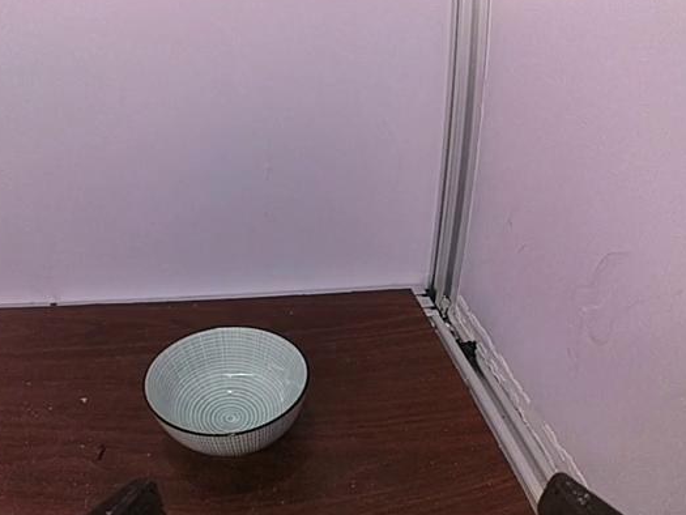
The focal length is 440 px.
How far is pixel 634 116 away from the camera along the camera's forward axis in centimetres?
23.4

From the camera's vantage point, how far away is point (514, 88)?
37.0 cm

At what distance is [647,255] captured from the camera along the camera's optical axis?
235 millimetres

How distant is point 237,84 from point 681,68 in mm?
384

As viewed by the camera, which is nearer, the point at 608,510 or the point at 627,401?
the point at 608,510

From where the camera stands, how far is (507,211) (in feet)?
1.329

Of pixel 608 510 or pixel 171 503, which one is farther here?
pixel 171 503

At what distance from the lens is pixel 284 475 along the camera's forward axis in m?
0.273

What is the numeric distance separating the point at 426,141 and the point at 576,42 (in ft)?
0.710

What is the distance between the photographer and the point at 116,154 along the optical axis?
1.385ft

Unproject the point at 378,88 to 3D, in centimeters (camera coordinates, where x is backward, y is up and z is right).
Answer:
(-44.0, 17.7, 3.7)

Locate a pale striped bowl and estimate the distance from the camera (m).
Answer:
(226, 388), 0.309 m

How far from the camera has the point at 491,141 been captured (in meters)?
0.424

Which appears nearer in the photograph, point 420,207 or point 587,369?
point 587,369

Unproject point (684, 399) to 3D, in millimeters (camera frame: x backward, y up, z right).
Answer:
(-199, -82, 203)

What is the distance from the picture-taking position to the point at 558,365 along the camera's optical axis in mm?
332

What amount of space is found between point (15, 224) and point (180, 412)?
347 mm

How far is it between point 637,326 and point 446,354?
190mm
